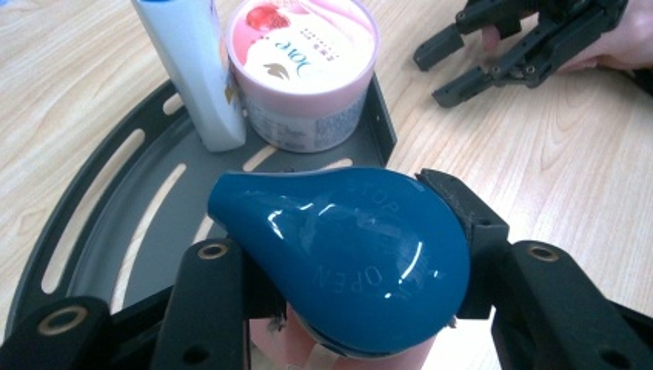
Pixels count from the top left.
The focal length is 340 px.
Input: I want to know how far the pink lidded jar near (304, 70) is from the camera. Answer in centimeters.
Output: In this image, the depth of the pink lidded jar near (304, 70) is roughly 19.7 centimeters.
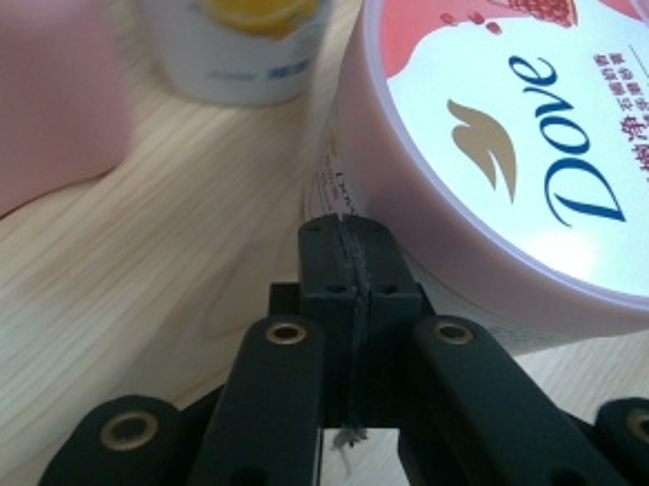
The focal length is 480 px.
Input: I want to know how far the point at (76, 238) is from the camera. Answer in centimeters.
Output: In this image, the depth of the point at (76, 238) is roughly 13.4 centimeters.
